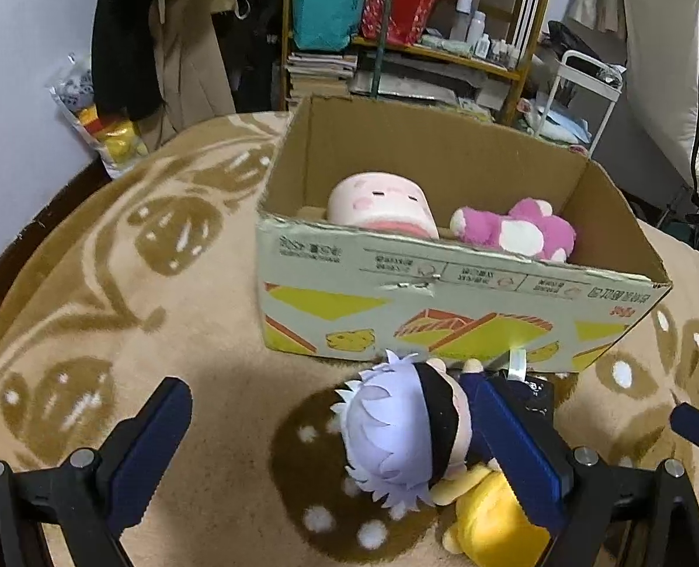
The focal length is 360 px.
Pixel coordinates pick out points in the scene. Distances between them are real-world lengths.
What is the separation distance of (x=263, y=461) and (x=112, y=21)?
955 millimetres

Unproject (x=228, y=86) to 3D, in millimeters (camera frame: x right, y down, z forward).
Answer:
(-334, -552, 856)

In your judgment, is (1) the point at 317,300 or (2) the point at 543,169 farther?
(2) the point at 543,169

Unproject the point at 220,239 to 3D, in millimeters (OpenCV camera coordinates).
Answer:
(-109, -37, 289)

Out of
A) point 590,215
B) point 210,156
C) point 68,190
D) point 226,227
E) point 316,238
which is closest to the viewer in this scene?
point 316,238

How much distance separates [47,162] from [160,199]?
0.84 meters

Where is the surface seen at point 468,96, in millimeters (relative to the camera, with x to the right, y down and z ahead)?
(370, -573, 960)

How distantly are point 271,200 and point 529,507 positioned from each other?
0.15 metres

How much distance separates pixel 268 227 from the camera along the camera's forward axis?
0.453ft

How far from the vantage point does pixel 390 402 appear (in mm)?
163

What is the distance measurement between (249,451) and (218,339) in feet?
0.26

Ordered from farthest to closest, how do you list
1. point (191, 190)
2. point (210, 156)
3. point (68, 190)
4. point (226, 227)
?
point (68, 190) → point (210, 156) → point (191, 190) → point (226, 227)

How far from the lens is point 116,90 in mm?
673

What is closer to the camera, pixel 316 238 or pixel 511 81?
pixel 316 238

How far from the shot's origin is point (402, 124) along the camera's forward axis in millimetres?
237

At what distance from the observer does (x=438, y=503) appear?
16.4 cm

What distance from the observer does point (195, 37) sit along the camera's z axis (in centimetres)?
72.0

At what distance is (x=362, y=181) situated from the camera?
9.80 inches

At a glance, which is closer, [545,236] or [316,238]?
[316,238]

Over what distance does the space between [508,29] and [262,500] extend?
1.30 m

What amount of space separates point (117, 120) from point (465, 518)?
107.5cm

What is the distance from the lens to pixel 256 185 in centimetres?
34.2

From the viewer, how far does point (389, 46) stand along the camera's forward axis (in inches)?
31.89
